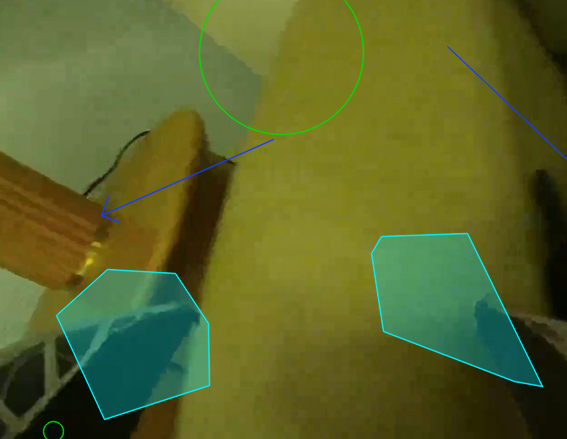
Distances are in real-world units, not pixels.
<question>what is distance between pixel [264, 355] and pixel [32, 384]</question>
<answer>~102 mm.</answer>
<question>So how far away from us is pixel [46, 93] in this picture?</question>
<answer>~933 mm.</answer>
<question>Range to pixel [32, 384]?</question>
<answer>~79 mm.</answer>
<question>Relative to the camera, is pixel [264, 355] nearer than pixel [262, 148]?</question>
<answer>Yes.</answer>
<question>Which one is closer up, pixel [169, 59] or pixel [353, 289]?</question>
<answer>Pixel [353, 289].</answer>
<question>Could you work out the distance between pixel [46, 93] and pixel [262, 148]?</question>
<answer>~890 mm.</answer>
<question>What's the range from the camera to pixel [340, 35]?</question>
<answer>~235 mm.</answer>
